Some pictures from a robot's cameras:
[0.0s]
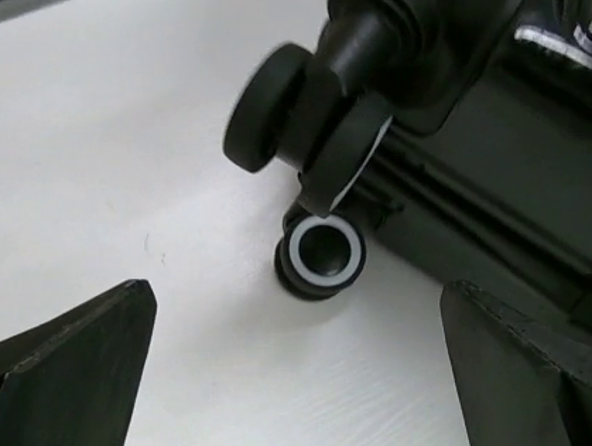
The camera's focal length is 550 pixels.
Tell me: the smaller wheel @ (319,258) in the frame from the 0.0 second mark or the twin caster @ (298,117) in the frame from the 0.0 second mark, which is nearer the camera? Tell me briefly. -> The twin caster is nearer the lens.
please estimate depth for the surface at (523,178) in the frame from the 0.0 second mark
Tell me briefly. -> Its depth is about 233 millimetres.
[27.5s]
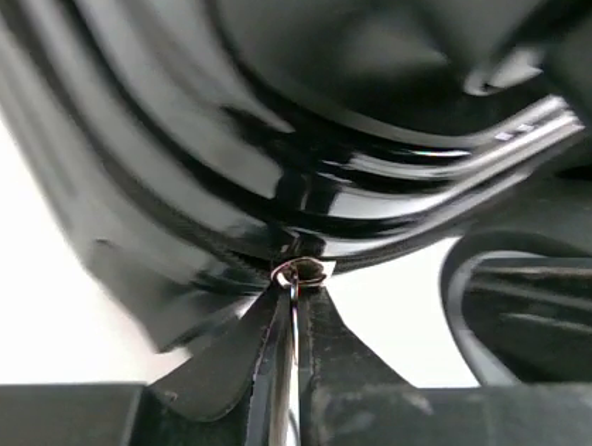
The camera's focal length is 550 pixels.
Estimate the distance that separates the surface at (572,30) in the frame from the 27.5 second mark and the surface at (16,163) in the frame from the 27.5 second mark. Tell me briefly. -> Estimated: 231 millimetres.
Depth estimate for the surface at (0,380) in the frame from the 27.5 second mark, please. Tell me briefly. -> Its depth is about 208 millimetres.
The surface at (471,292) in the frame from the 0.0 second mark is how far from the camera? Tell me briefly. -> Estimated at 131 millimetres.
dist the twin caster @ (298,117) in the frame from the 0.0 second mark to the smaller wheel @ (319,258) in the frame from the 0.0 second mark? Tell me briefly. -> Approximately 151 millimetres.
